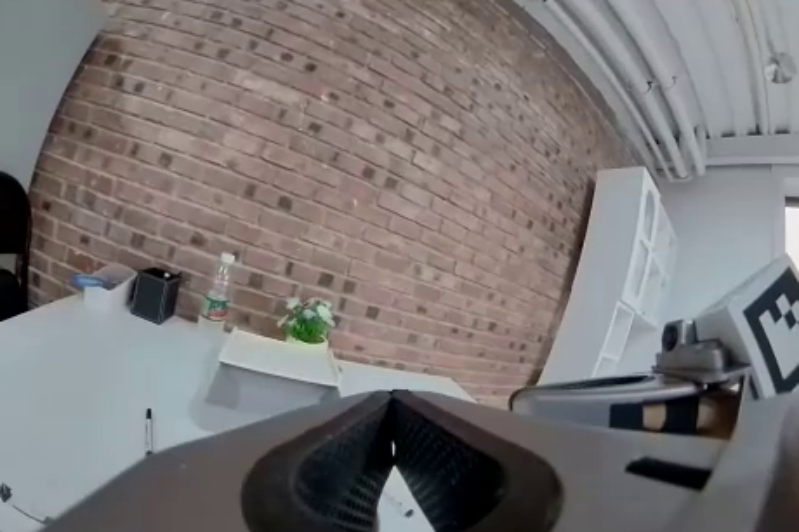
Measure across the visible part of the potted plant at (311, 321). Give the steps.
True span ≈ 13.4 cm
Opposite edges: (283, 317), (334, 325)
Apparent span = √((334 − 283)² + (325 − 317)²) = 52 px
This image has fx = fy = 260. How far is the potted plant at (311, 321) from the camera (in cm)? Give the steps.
Distance from the camera = focal length × true span / apparent span = 260 × 13.4 / 52 = 67.0 cm
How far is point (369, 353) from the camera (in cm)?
85.4
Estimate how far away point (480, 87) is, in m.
0.907
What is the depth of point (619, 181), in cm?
103.4
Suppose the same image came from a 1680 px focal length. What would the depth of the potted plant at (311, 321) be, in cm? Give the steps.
Distance from the camera = focal length × true span / apparent span = 1680 × 13.4 / 52 = 432.9 cm
